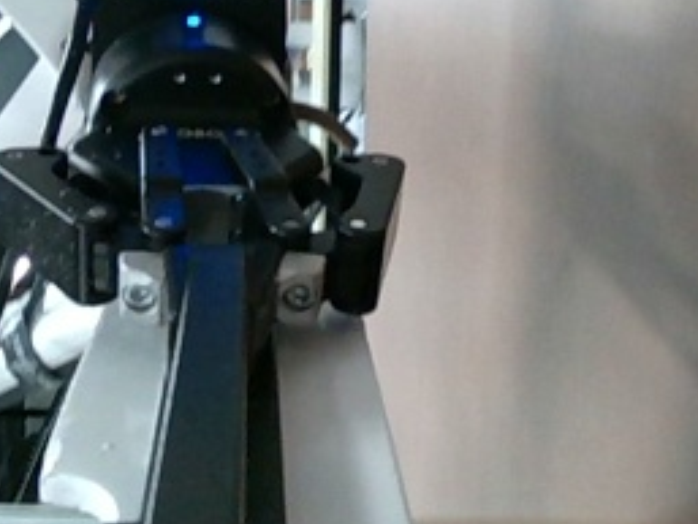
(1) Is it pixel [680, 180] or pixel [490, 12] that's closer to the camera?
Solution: pixel [680, 180]
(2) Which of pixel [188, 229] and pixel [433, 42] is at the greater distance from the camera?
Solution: pixel [433, 42]
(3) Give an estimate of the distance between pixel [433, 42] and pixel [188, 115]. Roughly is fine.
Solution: 61 cm
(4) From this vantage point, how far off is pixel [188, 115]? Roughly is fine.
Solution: 29 cm
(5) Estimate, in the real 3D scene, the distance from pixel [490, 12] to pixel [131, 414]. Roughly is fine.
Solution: 50 cm
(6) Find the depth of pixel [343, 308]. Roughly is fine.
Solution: 27 cm
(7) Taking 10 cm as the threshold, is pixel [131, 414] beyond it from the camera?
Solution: yes
